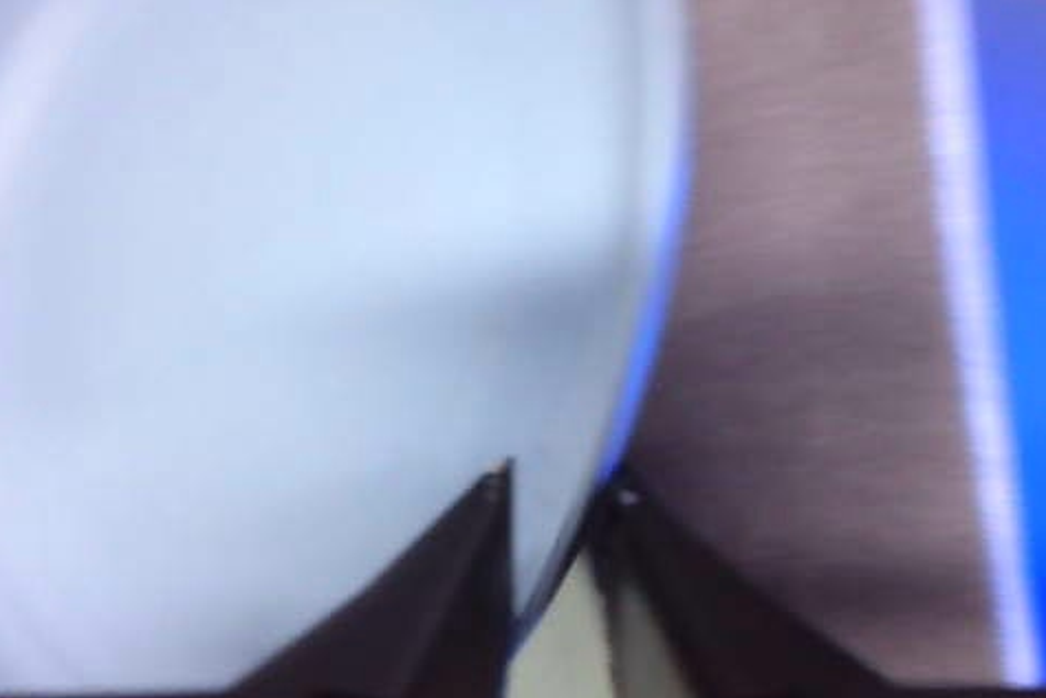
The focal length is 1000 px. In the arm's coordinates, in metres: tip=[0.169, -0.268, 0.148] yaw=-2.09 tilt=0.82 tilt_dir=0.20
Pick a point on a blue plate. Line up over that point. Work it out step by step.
Blue plate: pixel (258, 254)
Where the gripper would land: (909, 529)
Gap right in the picture ≈ -0.080 m
Gap up in the picture ≈ 0.051 m
Picture right, in the arm's axes = (cos(yaw), sin(yaw)) = (cos(-2.09), sin(-2.09)) = (-0.496, -0.868)
Picture up, in the arm's axes = (-sin(yaw), cos(yaw)) = (0.868, -0.496)
Move = gap right × picture right + gap up × picture up = -0.080 × (-0.496, -0.868) + 0.051 × (0.868, -0.496) = (0.084, 0.044) m
Goal = tip + move = (0.169, -0.268) + (0.084, 0.044) = (0.253, -0.224) m
Length of the move = √(0.084² + 0.044²) = 0.095 m
Lined up to begin with (within 0.02 m)? 0.095 ≥ 0.02, so no
